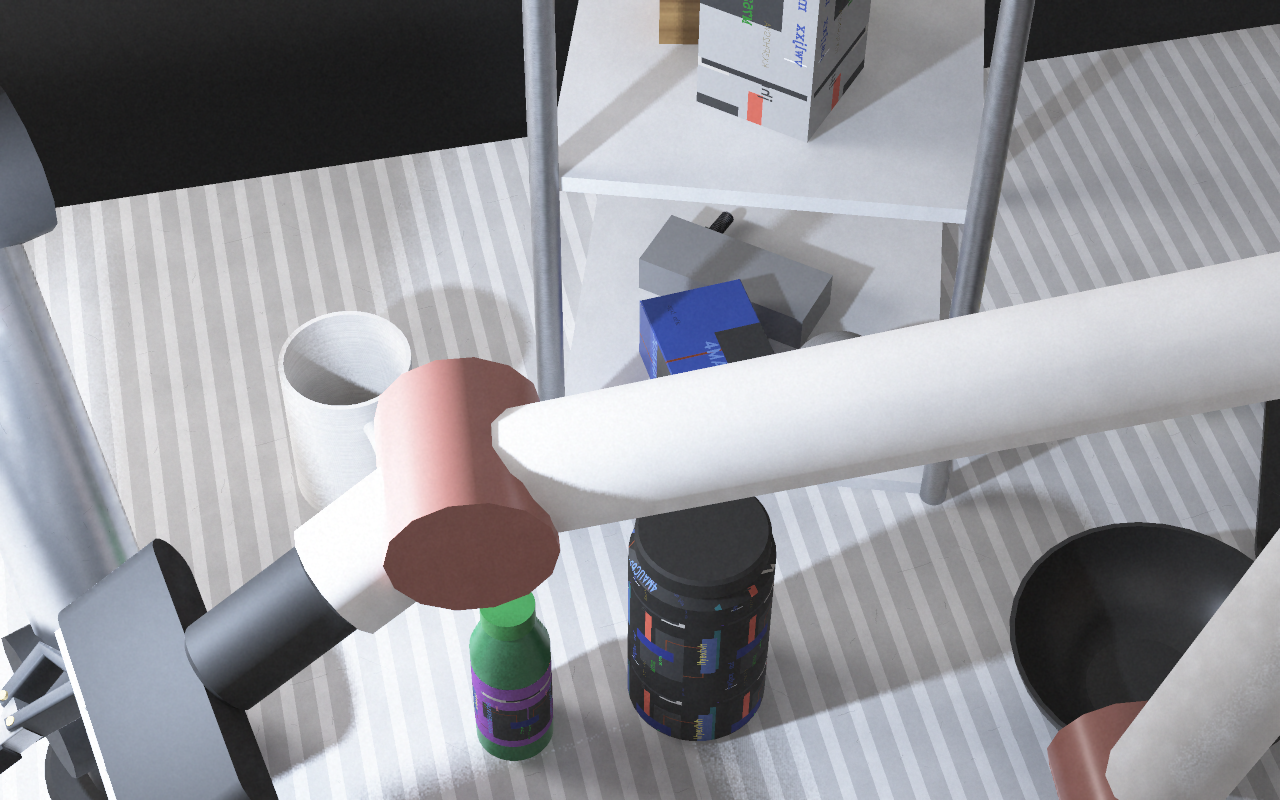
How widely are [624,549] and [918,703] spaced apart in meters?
0.204

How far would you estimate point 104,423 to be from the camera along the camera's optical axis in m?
1.433

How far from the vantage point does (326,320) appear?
1352 mm

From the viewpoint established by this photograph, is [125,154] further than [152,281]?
Yes

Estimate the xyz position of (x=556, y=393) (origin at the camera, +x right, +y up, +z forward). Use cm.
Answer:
(-5.1, 0.4, 135.5)

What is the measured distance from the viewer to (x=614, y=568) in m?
1.361

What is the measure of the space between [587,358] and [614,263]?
0.289ft

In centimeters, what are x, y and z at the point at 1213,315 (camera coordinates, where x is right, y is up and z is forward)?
(21.4, 3.2, 83.4)

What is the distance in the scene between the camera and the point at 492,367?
94.3cm

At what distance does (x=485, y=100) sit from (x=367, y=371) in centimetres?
39.2

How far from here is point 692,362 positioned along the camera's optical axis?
4.558 ft

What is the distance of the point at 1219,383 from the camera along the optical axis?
839mm

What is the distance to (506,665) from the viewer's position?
47.40 inches

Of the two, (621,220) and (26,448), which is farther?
(621,220)

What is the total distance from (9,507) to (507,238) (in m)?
0.539

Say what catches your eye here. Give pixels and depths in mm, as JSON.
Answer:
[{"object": "mug", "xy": [337, 376], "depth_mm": 1391}, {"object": "block", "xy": [725, 258], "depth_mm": 1480}]

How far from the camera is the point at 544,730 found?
1264mm

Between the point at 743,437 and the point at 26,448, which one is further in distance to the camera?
the point at 26,448
